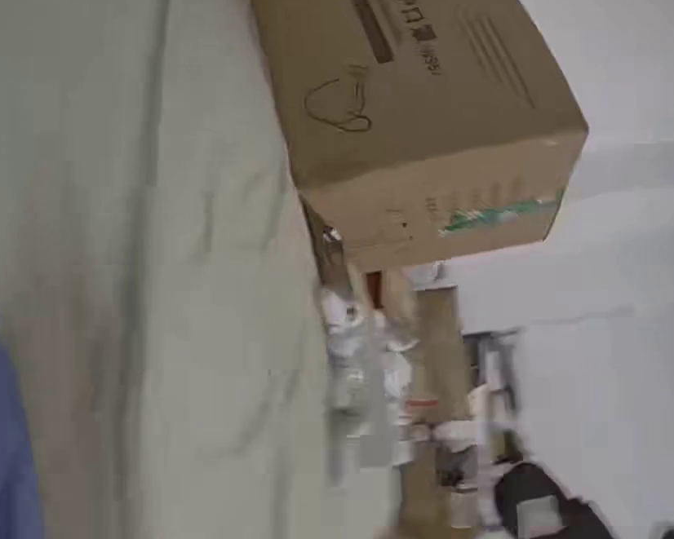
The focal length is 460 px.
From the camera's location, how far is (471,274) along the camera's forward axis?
9.387 feet

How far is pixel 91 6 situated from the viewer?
0.985ft

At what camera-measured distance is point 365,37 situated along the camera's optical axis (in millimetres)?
818

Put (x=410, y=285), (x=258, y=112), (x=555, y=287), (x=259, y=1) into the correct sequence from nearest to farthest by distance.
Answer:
(x=258, y=112) < (x=259, y=1) < (x=410, y=285) < (x=555, y=287)

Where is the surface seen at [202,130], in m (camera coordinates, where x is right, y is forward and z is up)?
(-0.123, 0.440, 0.141)

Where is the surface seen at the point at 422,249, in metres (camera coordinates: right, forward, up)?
(0.201, 1.104, 0.051)

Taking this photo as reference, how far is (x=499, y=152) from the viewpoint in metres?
0.73

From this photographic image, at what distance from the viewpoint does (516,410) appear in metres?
2.73

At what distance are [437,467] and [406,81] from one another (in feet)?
4.42

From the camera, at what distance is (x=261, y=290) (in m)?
0.49

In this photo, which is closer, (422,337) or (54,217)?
(54,217)

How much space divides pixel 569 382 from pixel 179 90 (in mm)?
2946

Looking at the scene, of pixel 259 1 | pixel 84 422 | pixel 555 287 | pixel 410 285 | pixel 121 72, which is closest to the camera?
pixel 84 422

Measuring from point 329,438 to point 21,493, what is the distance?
20.11 inches

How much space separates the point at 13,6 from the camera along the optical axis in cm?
21.4

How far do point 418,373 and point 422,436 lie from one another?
224 millimetres

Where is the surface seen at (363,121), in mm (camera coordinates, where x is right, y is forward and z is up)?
(55, 776, 245)

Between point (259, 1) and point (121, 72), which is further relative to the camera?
point (259, 1)

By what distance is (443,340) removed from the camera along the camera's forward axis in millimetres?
1791

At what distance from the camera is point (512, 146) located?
0.72 meters

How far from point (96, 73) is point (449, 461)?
1.75 metres

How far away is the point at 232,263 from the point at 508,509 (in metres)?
0.31
